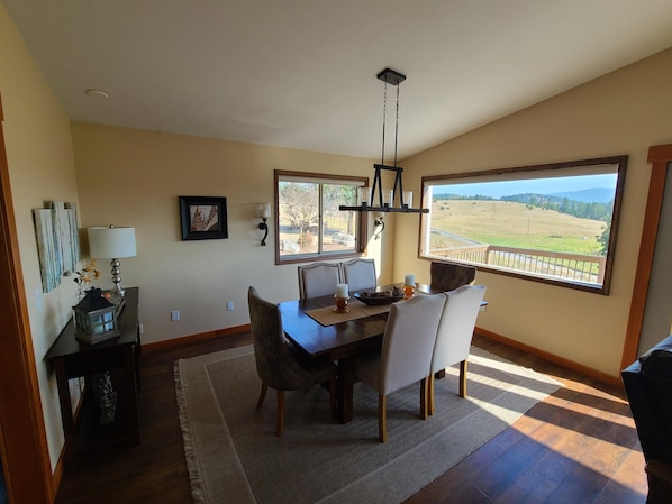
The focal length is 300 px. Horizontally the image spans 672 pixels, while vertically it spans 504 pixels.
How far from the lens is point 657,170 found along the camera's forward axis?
245cm

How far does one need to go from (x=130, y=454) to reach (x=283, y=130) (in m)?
3.06

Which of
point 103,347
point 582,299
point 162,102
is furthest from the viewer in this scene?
point 582,299

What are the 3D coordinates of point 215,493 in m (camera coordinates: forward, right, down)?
(1.67, -0.67, 1.34)

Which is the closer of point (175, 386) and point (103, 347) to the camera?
point (103, 347)

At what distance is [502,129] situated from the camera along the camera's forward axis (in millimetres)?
3486

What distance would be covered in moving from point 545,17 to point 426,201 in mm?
2707

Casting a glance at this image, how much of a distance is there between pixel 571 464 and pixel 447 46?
2.88 meters

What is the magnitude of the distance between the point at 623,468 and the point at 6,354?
3456mm

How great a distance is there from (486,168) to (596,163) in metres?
1.08

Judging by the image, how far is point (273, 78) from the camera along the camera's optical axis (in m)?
2.28

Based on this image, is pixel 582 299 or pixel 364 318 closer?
pixel 364 318

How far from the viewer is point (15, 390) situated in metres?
1.43

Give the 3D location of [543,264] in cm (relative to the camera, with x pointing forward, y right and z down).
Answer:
(337, 232, 14)

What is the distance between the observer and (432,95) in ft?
9.19

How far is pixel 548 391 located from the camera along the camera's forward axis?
267 centimetres

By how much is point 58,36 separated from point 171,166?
4.95 feet

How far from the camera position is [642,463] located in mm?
1910

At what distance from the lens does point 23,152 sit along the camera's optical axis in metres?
1.58

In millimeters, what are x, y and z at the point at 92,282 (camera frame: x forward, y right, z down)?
(2850, -2334, 289)

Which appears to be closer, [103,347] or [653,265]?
[103,347]

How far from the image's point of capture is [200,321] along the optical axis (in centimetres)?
350

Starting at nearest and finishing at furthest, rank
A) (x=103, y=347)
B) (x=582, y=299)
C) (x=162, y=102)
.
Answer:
1. (x=103, y=347)
2. (x=162, y=102)
3. (x=582, y=299)
